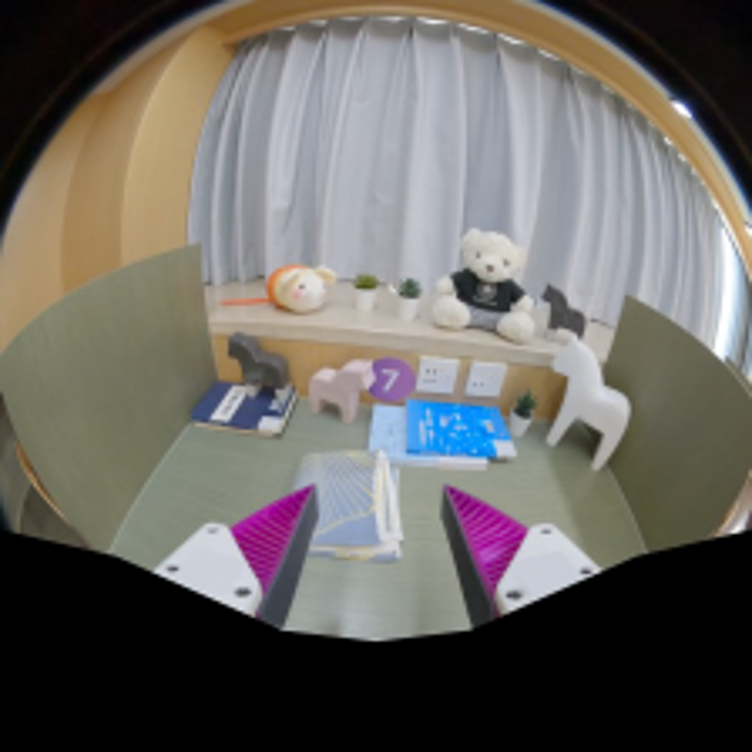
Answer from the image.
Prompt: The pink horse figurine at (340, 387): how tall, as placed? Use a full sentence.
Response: In this pose, the height of the pink horse figurine at (340, 387) is 14.5 cm.

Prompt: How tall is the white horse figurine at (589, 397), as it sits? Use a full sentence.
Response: The white horse figurine at (589, 397) rises 23.3 cm from the table.

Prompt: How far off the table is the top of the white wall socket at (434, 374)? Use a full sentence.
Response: Measured up from the table, the highest point of the white wall socket at (434, 374) is at 14.4 cm.

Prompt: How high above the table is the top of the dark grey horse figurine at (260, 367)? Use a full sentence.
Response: The top of the dark grey horse figurine at (260, 367) is 18.0 cm above the table.

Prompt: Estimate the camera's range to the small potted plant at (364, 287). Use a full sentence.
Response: The camera is separated from the small potted plant at (364, 287) by 72.9 cm.

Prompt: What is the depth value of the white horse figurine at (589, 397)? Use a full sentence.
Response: The picture puts the white horse figurine at (589, 397) at a depth of 51.4 cm.

